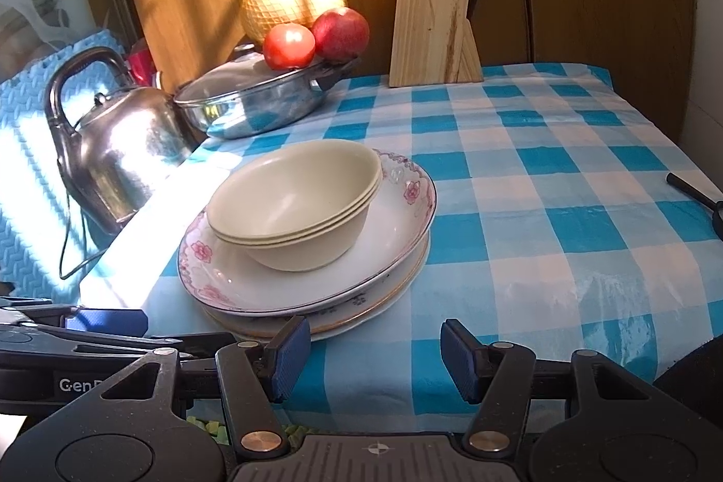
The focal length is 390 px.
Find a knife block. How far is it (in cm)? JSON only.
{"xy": [434, 48], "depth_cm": 55.9}
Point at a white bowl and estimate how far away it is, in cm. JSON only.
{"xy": [290, 193], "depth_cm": 28.1}
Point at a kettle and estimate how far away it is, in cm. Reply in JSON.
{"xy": [133, 139], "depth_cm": 47.9}
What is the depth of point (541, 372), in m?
0.085
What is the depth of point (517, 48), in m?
0.613
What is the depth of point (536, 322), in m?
0.231
